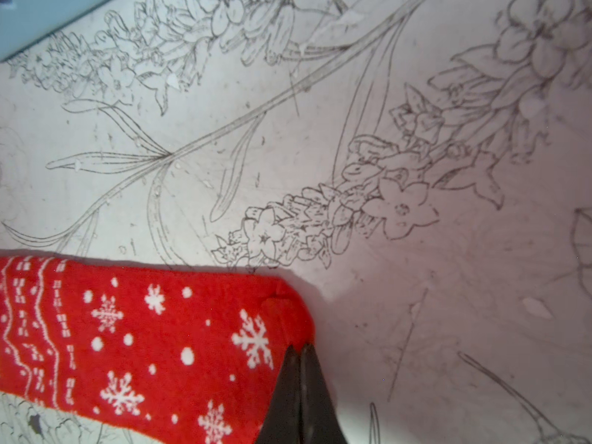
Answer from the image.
### Would a 130 mm advance of the TCP along its approach vector fall short of the blue basket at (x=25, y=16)? Answer yes or no.
No.

### Along the gripper's axis, how far is the snowflake sock ahead of the jaws? Tell me briefly.
16 mm in the pointing direction.

### In which lateral direction, left or right, does the blue basket sit relative to the gripper? Answer in a sentence.
The answer is left.

